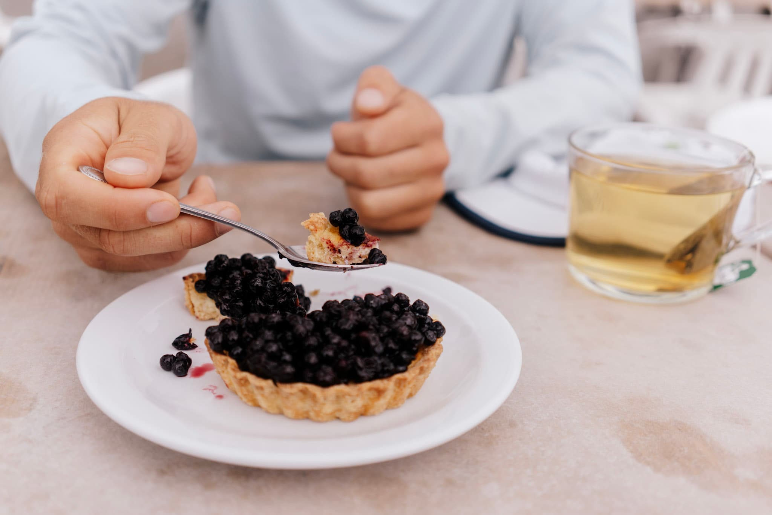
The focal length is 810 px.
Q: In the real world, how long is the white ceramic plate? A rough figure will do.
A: Probably 18 cm.
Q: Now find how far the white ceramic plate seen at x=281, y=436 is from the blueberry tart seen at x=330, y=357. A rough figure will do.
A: Roughly 4 cm in a straight line.
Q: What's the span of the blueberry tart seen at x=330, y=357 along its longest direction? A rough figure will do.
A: Maybe 9 cm.
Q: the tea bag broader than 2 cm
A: yes
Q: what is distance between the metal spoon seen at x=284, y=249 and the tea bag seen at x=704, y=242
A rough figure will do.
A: Best guess: 23 cm.
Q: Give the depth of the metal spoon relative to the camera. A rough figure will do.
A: I'd estimate 41 cm.
